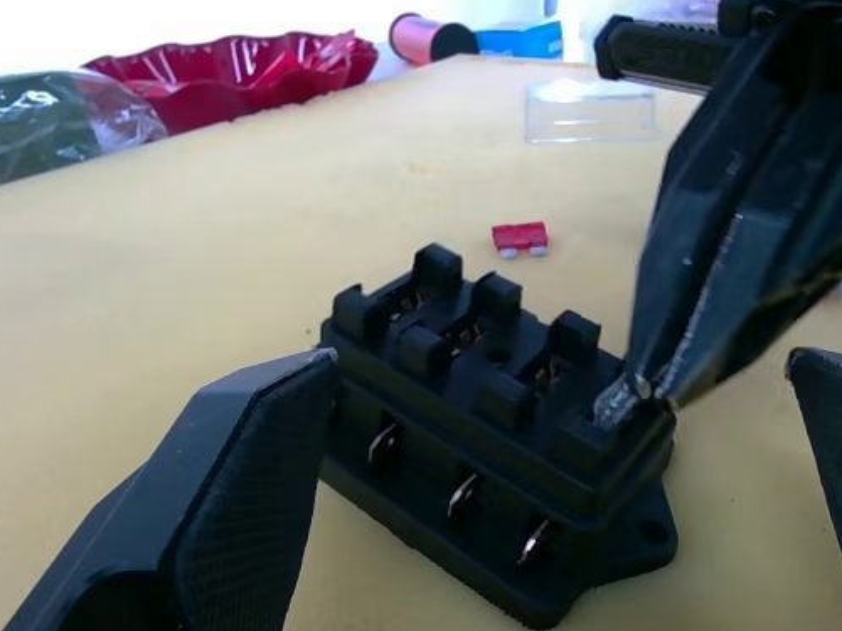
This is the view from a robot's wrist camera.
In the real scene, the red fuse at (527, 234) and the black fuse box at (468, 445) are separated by 12.8 cm, point to point.
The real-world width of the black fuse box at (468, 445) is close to 5.2 cm.
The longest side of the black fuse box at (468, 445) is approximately 7.8 cm.
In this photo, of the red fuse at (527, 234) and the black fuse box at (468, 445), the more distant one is the red fuse.
